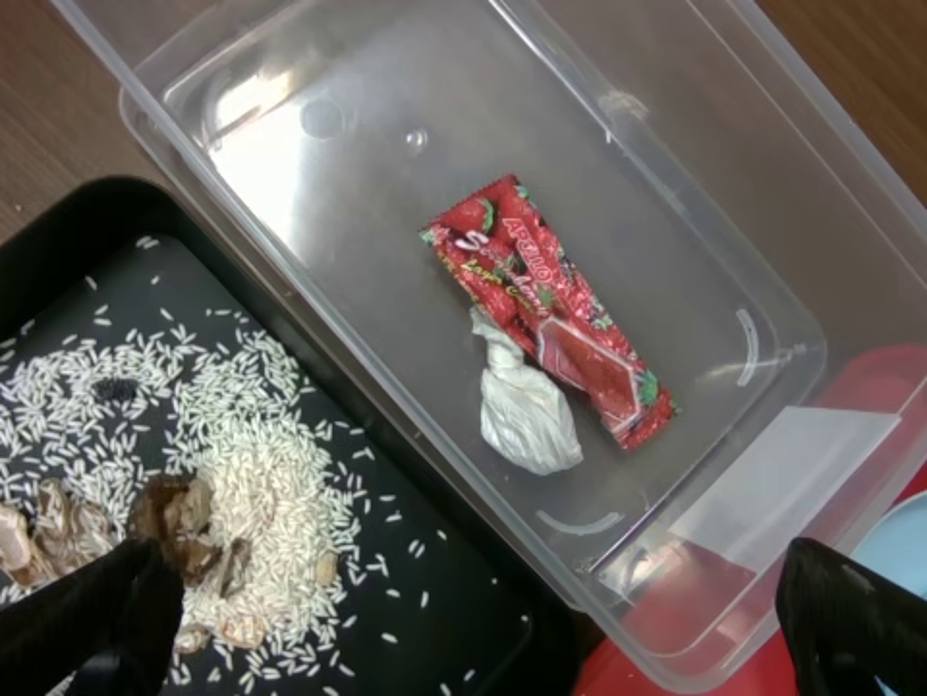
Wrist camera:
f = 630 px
What is the position of the red snack wrapper expressed in the camera frame? Axes: x right, y down, z forward. Answer in centimetres. -> [0.6, -4.8, 28.2]
